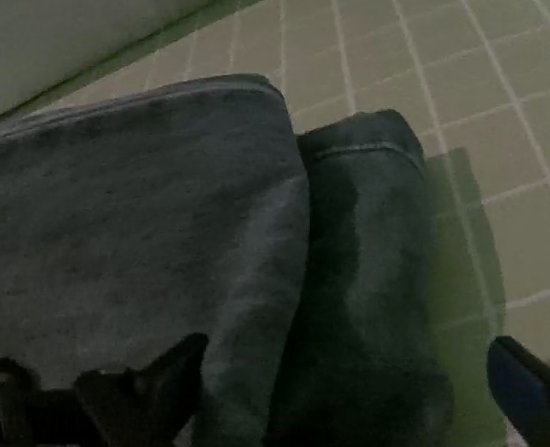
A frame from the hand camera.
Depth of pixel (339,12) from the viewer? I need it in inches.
13.8

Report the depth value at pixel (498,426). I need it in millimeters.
153

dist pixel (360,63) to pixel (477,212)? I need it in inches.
5.3

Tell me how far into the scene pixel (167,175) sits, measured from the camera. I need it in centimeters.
18.2

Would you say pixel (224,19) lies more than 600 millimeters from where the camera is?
no

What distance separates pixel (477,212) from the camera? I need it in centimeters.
20.7

